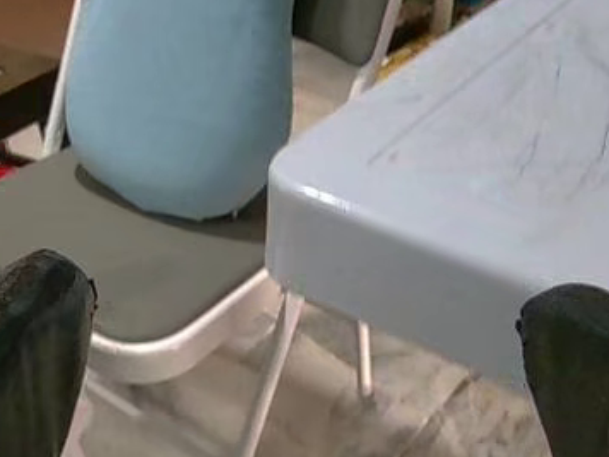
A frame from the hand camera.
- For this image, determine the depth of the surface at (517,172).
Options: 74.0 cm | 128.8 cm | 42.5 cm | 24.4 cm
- 24.4 cm
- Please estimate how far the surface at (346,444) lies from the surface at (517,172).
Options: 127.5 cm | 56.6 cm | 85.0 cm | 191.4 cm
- 85.0 cm
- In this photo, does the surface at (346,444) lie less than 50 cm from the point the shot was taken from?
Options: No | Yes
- No
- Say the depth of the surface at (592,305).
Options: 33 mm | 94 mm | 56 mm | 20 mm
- 94 mm
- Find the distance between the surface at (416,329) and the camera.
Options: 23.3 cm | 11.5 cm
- 23.3 cm
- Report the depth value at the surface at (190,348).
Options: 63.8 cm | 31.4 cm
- 63.8 cm
